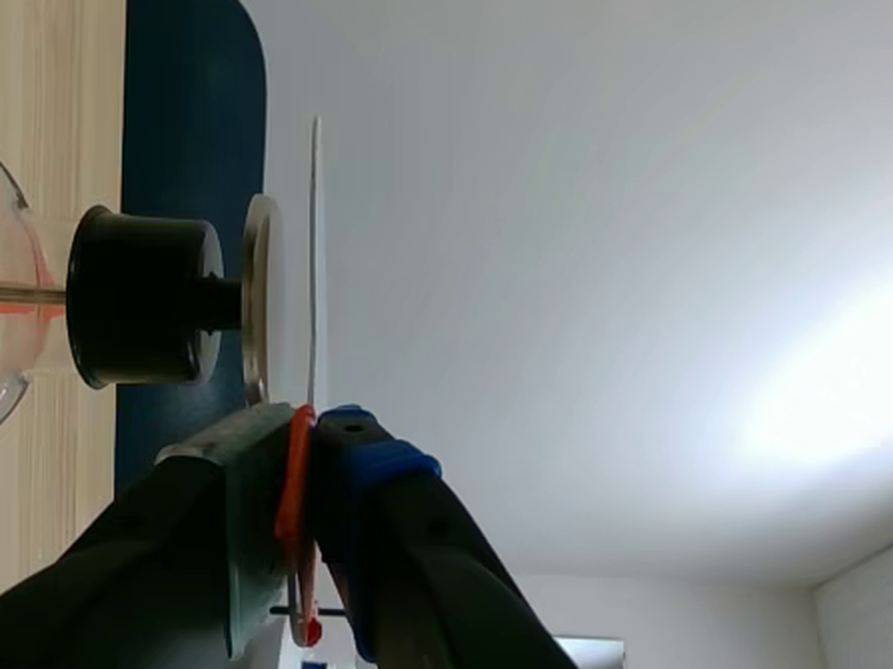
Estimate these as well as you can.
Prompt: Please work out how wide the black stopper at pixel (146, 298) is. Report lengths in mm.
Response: approx. 34 millimeters

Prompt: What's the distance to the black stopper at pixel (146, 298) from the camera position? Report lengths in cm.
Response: approx. 15.6 centimeters

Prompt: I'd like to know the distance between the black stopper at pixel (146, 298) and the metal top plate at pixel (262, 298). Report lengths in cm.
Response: approx. 2.4 centimeters

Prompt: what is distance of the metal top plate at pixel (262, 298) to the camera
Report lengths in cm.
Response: approx. 15.1 centimeters

